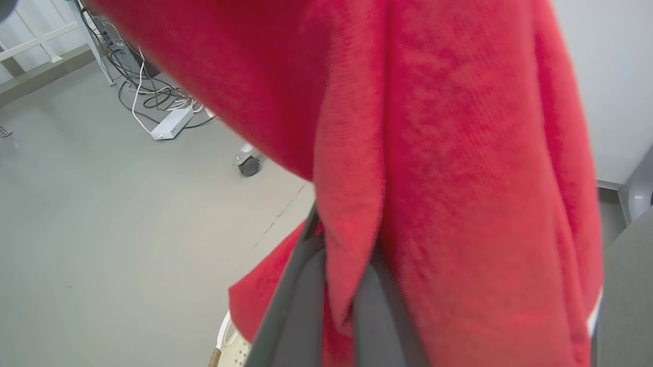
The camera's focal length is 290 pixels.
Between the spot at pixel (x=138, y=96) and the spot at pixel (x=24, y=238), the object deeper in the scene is the spot at pixel (x=138, y=96).
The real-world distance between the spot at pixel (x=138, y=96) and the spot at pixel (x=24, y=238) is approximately 863 millimetres.
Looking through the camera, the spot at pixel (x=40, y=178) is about 1119 millimetres away.
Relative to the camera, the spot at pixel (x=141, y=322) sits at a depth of 616 millimetres.
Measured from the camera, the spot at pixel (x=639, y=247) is 321 millimetres away.
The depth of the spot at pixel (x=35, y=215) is 958 millimetres.
